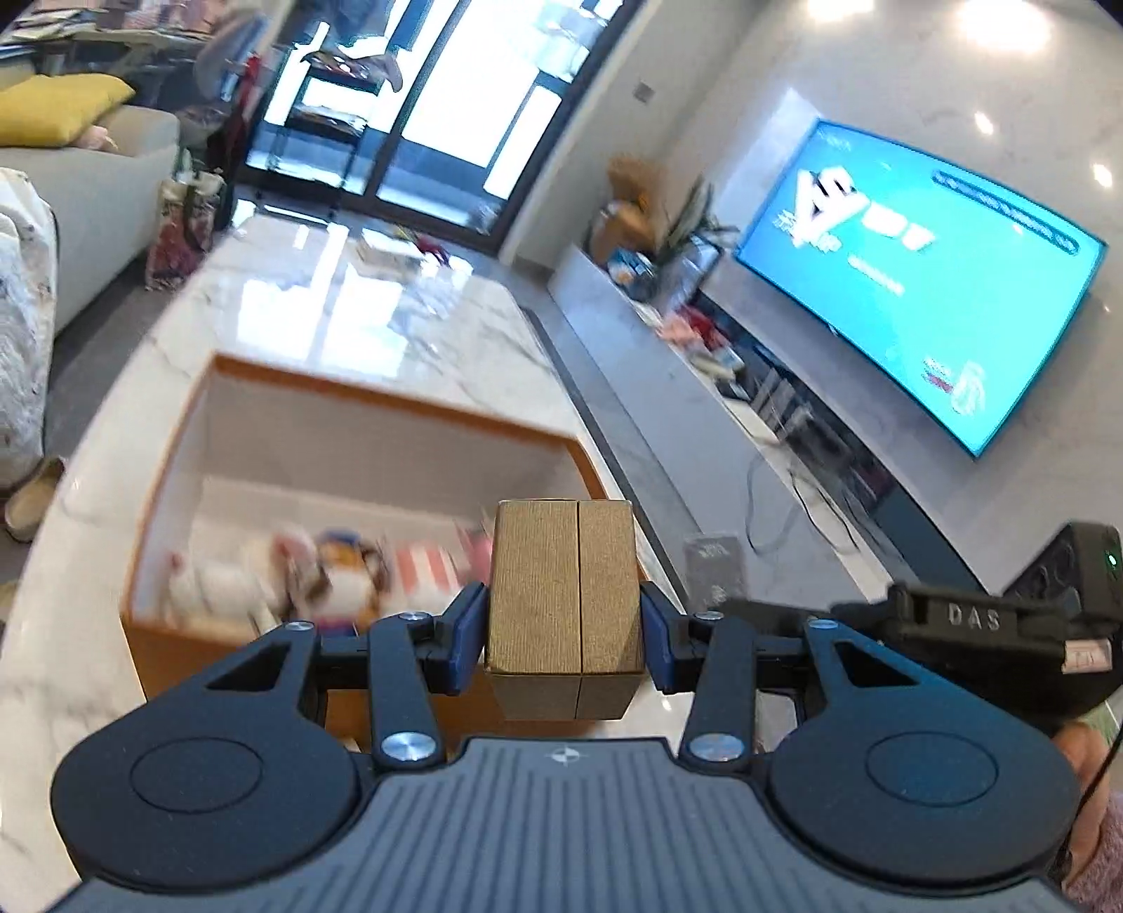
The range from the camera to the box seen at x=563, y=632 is 5 in.
